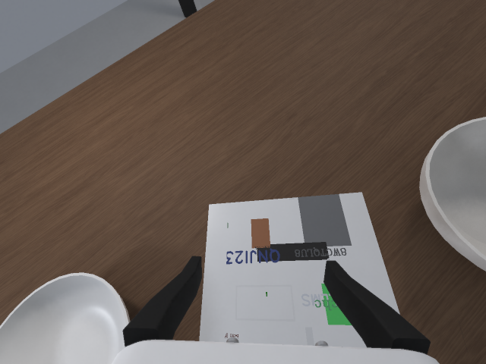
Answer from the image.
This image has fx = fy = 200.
Q: Please compute the straight-line distance between point (143,301) and point (433,315). [inches] Roughly is fine.
A: 13 inches
Q: Order point (139,200) and point (143,301) by distance to the camera: which is closest?
A: point (143,301)
Q: Say the depth of point (452,227). [inches] Roughly is fine.
A: 7 inches
